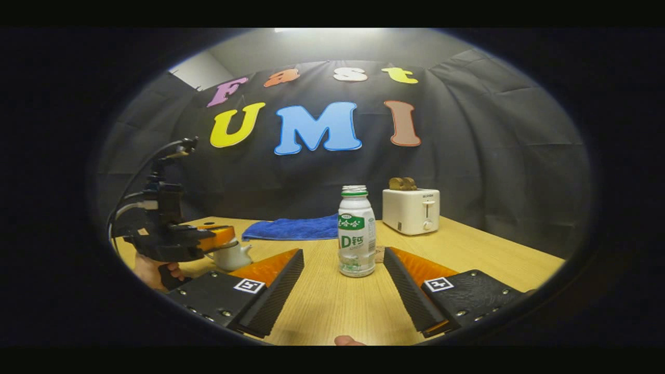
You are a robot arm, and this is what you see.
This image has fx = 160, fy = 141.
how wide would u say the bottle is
55 millimetres
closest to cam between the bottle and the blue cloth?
the bottle
